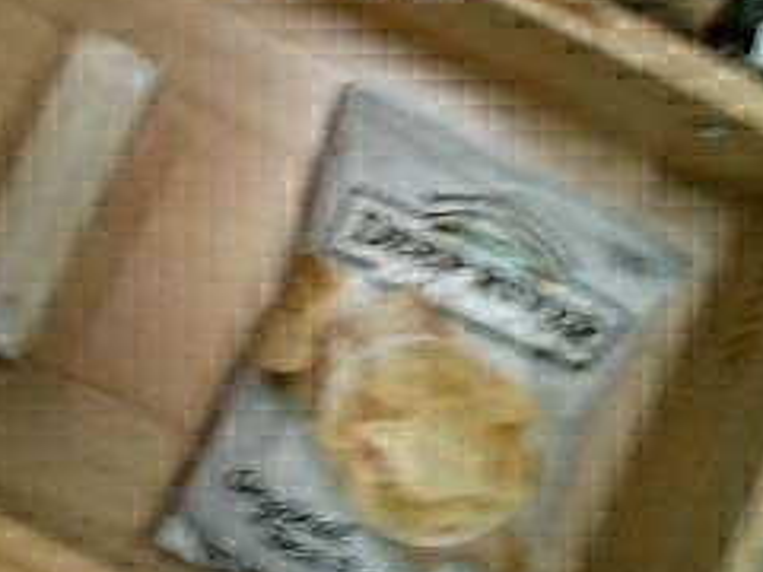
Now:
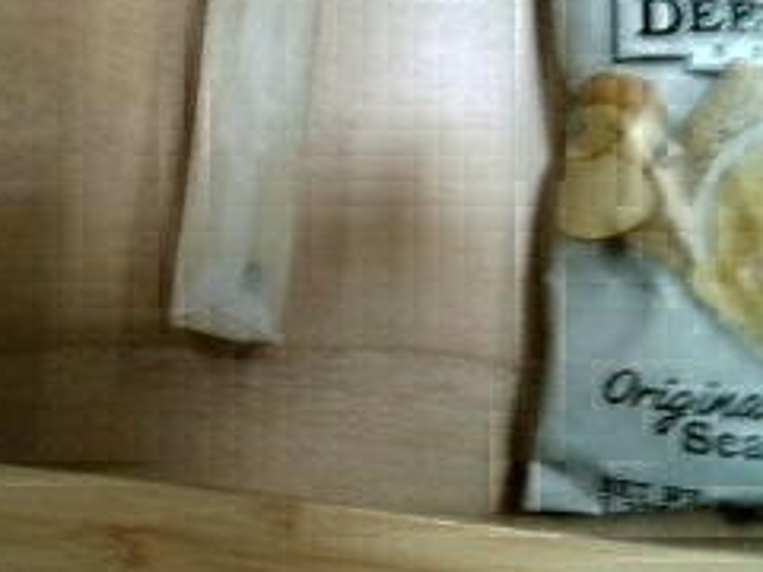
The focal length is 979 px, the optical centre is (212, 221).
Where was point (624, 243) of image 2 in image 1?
[288, 380]
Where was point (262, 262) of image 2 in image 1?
[22, 297]
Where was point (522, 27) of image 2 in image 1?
[296, 190]
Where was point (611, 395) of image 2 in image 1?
[229, 483]
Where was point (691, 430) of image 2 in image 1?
[272, 530]
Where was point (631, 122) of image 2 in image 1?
[318, 298]
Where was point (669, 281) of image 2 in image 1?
[300, 419]
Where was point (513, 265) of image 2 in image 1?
[219, 363]
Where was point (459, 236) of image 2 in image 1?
[188, 328]
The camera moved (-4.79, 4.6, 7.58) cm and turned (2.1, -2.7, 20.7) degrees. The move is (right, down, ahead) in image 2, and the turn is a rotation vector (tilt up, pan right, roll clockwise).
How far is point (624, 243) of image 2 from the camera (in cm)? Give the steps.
Same point in image 1: (288, 380)
Lens distortion: small
Corrected for the turn = (288, 380) rotated by (-2.1, 2.7, -20.7) degrees = (393, 371)
Shift in x = 393 - 624 = -231 px
Pixels from centre = 393 - 212 = 181 px
Depth = (focal length * move right - pixels from centre * move ahead) / shift = (979 * (-4.79) - 181 * 7.58) / (-231) = (-4689.41 - 1371.98) / (-231) = -6061.39 / (-231) = 26.2 cm
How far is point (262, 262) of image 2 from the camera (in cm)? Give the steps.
Same point in image 1: (22, 297)
Lens distortion: small
Corrected for the turn = (22, 297) rotated by (-2.1, 2.7, -20.7) degrees = (113, 386)
Shift in x = 113 - 262 = -149 px
Pixels from centre = 113 - 212 = -99 px
Depth = (focal length * move right - pixels from centre * move ahead) / shift = (979 * (-4.79) - (-99) * 7.58) / (-149) = (-4689.41 - (-750.42)) / (-149) = -3938.99 / (-149) = 26.4 cm
